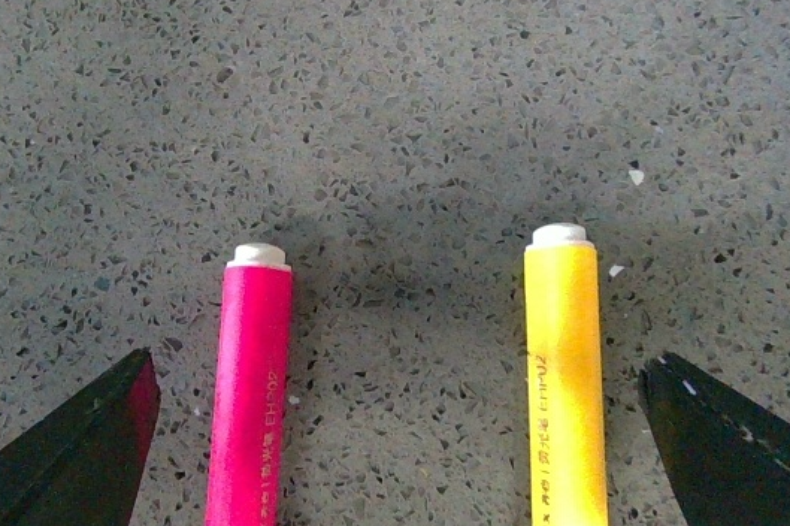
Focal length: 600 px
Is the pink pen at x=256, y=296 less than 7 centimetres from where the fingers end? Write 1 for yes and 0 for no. 1
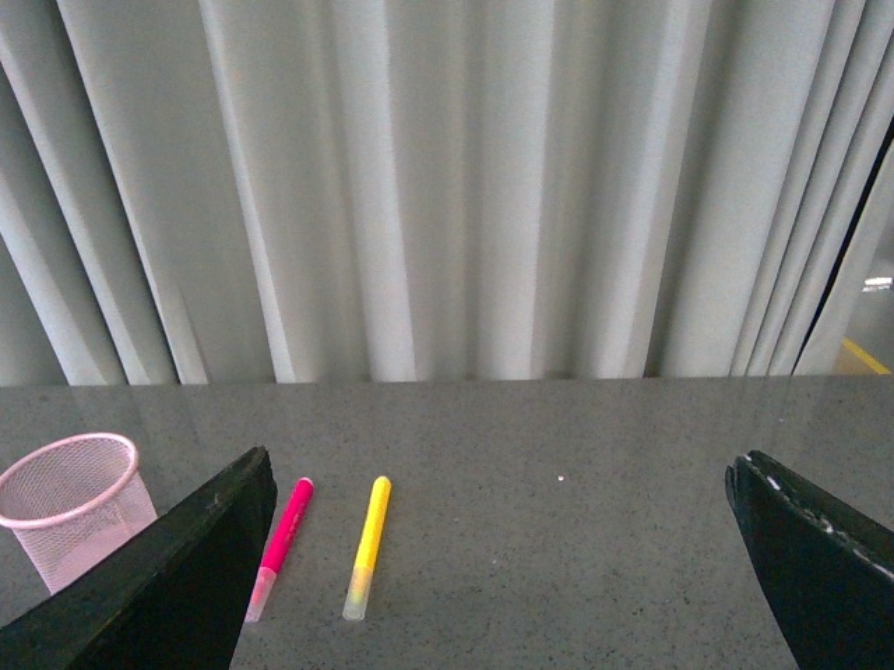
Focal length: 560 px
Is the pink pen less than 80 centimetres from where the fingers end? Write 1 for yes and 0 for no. 1
